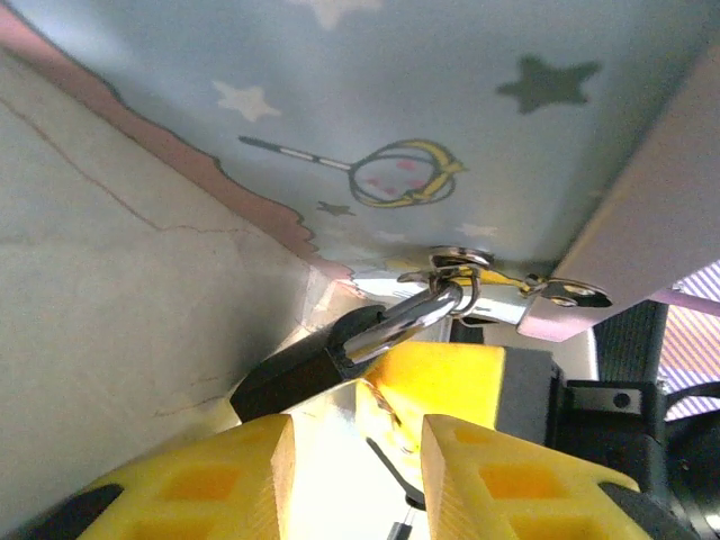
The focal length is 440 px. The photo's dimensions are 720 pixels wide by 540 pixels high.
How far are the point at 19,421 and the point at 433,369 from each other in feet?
0.337

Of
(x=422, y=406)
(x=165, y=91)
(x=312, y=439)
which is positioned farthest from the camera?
(x=312, y=439)

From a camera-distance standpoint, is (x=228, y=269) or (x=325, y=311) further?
(x=325, y=311)

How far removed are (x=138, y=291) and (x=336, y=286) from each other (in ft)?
0.278

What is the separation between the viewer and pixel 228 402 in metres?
0.095

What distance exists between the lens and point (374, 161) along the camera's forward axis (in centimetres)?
5.2

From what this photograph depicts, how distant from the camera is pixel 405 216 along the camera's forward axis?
0.067m

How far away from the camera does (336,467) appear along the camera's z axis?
0.600 ft

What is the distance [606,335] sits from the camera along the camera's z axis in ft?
1.442

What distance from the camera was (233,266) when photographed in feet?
0.291

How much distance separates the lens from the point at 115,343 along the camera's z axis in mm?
63

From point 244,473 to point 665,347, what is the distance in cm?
66.6

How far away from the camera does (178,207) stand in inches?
2.79

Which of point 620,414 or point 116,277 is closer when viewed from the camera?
point 116,277

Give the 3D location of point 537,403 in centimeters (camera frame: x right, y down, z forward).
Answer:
(6.0, 4.3, 14.3)

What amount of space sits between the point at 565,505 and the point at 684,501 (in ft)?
0.598

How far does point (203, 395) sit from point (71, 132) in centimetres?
5.3

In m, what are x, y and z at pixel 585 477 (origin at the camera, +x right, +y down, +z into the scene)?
(0.033, 0.029, 0.062)

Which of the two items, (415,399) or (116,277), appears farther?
(415,399)

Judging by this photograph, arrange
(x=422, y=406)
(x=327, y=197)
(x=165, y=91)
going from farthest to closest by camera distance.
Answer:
(x=422, y=406) > (x=327, y=197) > (x=165, y=91)

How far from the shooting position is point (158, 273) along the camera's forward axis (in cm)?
6.9

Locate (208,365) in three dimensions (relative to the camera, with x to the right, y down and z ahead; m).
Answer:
(-0.028, 0.018, 0.086)
